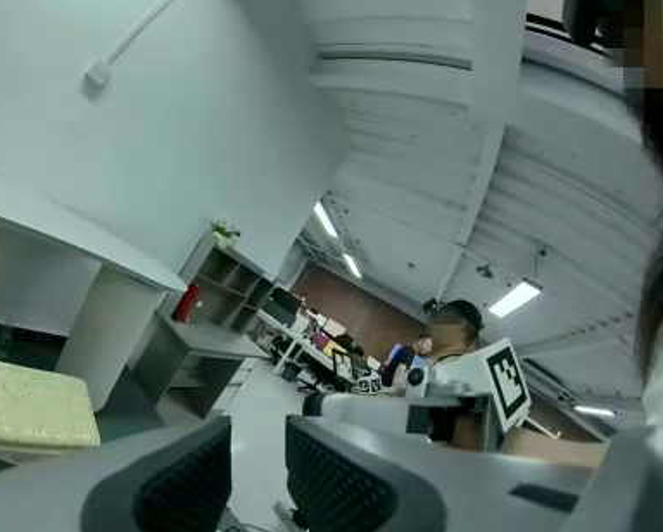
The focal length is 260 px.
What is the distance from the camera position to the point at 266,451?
72.02 inches

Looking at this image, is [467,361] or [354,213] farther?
[354,213]

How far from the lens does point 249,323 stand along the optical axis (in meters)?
2.19

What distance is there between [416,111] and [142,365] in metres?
2.65

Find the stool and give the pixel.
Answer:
(19,406)

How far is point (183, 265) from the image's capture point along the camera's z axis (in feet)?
4.80

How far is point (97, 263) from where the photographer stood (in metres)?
0.96

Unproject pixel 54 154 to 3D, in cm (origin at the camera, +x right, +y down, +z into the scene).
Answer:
(-106.6, -50.0, 63.3)

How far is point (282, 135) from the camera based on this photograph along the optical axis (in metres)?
1.76

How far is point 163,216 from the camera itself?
121.5 centimetres

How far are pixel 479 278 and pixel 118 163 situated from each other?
165.33 inches

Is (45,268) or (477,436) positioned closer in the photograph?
(477,436)

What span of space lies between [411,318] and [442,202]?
3.04 m

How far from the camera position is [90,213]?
86.1cm

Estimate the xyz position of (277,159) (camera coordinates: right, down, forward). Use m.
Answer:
(-0.365, -0.781, 1.819)

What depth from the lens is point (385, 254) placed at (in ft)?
15.88

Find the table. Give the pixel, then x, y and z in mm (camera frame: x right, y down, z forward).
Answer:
(31, 216), at (-821, -168, 424)

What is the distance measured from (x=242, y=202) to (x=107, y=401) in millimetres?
1483

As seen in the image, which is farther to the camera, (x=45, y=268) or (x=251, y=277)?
(x=251, y=277)
